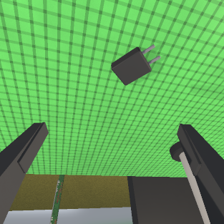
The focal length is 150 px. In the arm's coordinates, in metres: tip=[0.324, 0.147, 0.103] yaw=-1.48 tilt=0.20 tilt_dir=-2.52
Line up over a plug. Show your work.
Plug: at (132, 65)
Where the gripper would land: (107, 58)
Offset right in the image ≈ 0.034 m
Offset up in the image ≈ -0.004 m
Image right, in the arm's axes = (cos(yaw), sin(yaw)) = (cos(-1.48), sin(-1.48)) = (0.091, -0.996)
Image up, in the arm's axes = (-sin(yaw), cos(yaw)) = (0.996, 0.091)
Move = offset right × image right + offset up × image up = 0.034 × (0.091, -0.996) + (-0.004) × (0.996, 0.091) = (-0.001, -0.034) m
Goal = tip + move = (0.324, 0.147) + (-0.001, -0.034) = (0.323, 0.113) m
Length of the move = √((-0.001)² + (-0.034)²) = 0.034 m
Lined up before moving (within 0.02 m)? 0.034 ≥ 0.02, so no
